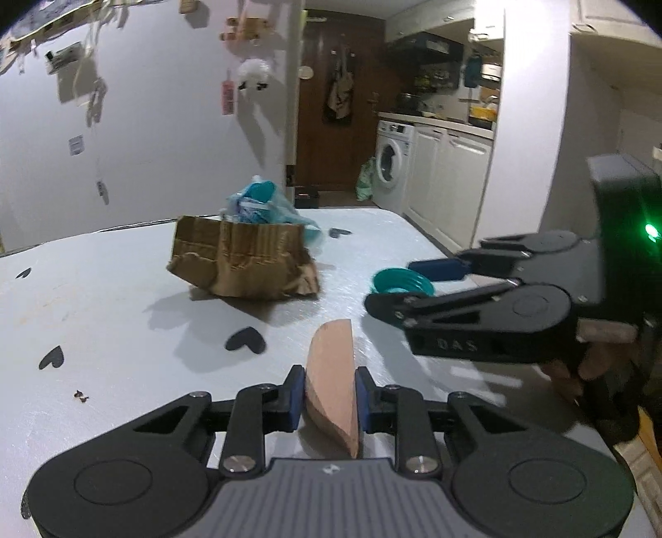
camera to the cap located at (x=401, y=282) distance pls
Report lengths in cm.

25.0cm, roughly.

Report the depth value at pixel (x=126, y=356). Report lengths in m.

About 0.177m from the camera.

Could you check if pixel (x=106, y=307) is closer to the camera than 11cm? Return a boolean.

False

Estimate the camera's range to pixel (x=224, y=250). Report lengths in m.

0.222m or so.

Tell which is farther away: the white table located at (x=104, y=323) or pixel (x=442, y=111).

Pixel (x=442, y=111) is further.

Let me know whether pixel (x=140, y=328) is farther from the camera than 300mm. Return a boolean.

False

